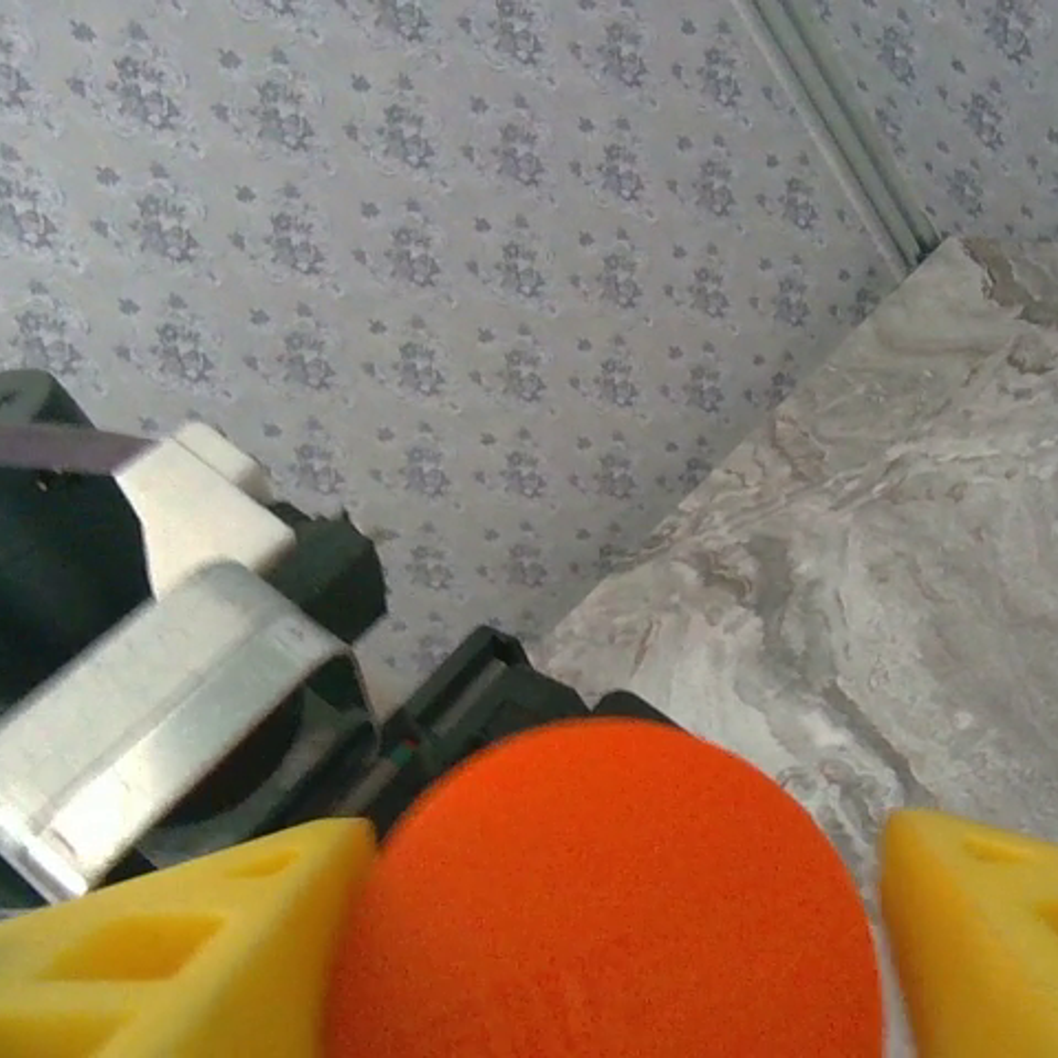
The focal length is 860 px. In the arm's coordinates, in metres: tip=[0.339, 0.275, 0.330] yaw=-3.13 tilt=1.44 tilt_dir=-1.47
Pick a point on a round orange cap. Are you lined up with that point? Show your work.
Round orange cap: pixel (607, 904)
Where the gripper would land if lowered straight down: (629, 855)
Offset right in the picture ≈ 0.006 m (measured in the arm's xy plane; from this camera angle, the point appears left of the landing spot)
Offset up in the picture ≈ -0.014 m
Picture right, in the arm's axes = (cos(yaw), sin(yaw)) = (cos(-3.13), sin(-3.13)) = (-1.000, -0.012)
Picture up, in the arm's axes = (-sin(yaw), cos(yaw)) = (0.012, -1.000)
Move = offset right · picture right + offset up · picture up = 0.006 · (-1.000, -0.012) + (-0.014) · (0.012, -1.000) = (-0.006, 0.014) m
Goal = tip + move = (0.339, 0.275) + (-0.006, 0.014) = (0.333, 0.289) m
Distance to move = √((-0.006)² + 0.014²) = 0.015 m
Lined up (within 0.02 m)? 0.015 < 0.02, so yes
